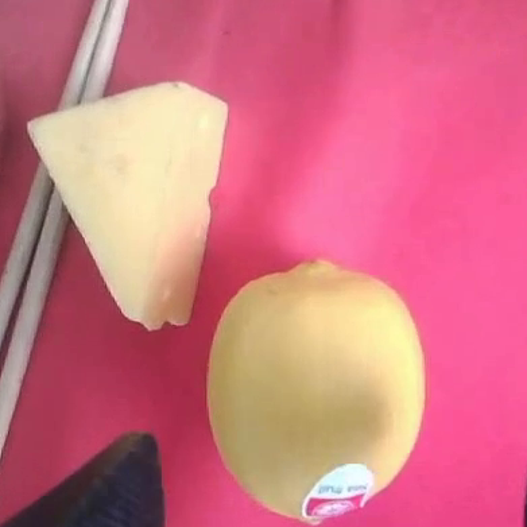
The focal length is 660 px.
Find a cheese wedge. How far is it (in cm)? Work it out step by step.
Pixel: (131, 158)
Edges: (120, 93), (185, 323)
Size in pixels = √((185 − 120)² + (323 − 93)²) = 239 px
Physical size ≈ 7.1 cm
Distance from the camera = focal length × physical size / size in pixels = 660 × 7.1 / 239 = 19.6 cm
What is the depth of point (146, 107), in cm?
18.7
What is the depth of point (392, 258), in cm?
20.1
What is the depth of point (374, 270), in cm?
20.3
